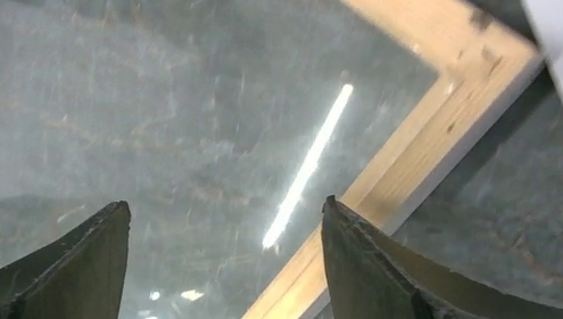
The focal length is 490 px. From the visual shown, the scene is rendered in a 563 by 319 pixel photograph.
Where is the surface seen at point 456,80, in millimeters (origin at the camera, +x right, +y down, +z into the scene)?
(48, -22, 140)

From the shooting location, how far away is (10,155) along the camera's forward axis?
0.334 meters

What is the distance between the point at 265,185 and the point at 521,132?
0.095m

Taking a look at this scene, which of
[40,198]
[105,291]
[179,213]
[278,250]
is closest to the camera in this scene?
[105,291]

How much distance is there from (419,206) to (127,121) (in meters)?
0.157

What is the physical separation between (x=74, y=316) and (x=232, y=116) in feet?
0.434

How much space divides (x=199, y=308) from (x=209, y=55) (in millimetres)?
117

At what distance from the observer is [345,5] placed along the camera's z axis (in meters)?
0.179

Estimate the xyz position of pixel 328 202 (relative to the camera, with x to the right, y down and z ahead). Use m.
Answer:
(0.013, 0.012, 0.145)

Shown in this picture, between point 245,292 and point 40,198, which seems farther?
point 40,198

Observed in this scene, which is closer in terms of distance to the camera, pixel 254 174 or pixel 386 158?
pixel 386 158

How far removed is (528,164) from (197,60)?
0.459ft

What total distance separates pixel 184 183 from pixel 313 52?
89mm

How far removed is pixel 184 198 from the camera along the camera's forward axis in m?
0.231

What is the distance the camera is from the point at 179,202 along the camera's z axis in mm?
233

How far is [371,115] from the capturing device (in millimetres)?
176

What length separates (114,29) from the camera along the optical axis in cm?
25.8

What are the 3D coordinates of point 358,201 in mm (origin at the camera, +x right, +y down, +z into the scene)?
(24, 13, 159)

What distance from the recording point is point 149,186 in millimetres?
246

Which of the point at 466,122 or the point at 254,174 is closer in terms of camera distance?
the point at 466,122

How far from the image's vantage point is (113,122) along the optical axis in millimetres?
261

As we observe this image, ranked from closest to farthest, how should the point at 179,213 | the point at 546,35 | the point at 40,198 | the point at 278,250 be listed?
the point at 546,35
the point at 278,250
the point at 179,213
the point at 40,198

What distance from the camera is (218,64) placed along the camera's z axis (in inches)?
8.48
